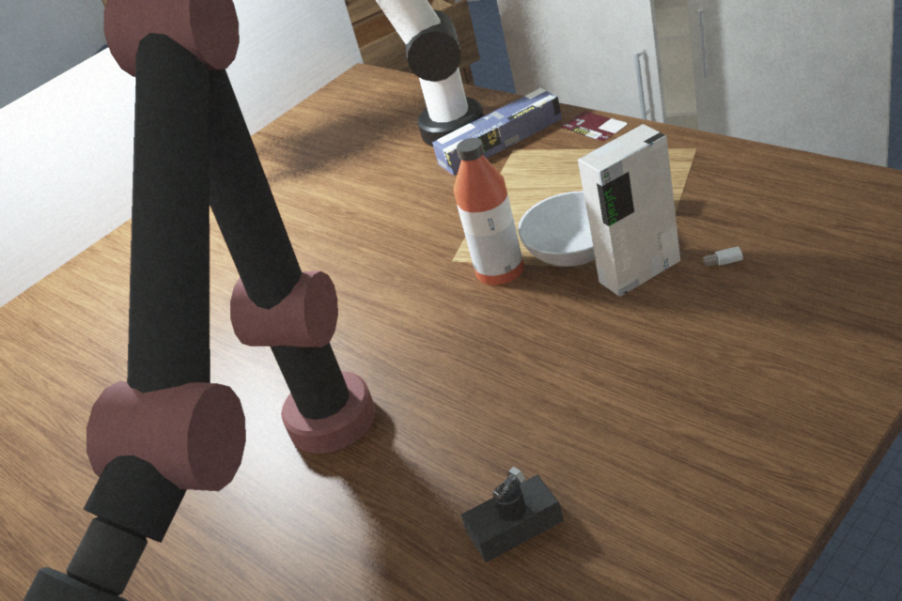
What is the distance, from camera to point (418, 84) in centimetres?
176.0

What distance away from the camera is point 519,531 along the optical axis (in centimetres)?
95.3

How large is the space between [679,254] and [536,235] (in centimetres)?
18.7

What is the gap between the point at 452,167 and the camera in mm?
1495

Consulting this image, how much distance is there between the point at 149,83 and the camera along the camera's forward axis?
82.0 cm

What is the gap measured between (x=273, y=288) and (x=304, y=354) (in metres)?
0.089

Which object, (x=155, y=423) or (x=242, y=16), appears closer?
(x=155, y=423)

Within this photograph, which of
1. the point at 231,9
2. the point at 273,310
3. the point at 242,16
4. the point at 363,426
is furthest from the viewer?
the point at 242,16

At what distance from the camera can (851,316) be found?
3.597ft

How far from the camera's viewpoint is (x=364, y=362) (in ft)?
4.003

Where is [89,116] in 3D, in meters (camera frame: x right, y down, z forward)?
(-0.536, -0.273, 1.526)

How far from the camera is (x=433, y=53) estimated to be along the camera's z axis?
1.479 m

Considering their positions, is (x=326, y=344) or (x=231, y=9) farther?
(x=326, y=344)

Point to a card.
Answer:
(594, 126)

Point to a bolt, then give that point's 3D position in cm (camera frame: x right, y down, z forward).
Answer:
(509, 483), at (5.4, 16.7, 93.7)

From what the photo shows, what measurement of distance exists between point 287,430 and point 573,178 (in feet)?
1.829

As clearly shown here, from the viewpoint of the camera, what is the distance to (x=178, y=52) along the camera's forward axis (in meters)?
0.831

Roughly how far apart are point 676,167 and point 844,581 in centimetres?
79.1

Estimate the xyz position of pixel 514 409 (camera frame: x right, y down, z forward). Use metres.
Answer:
(0.068, 0.117, 1.103)
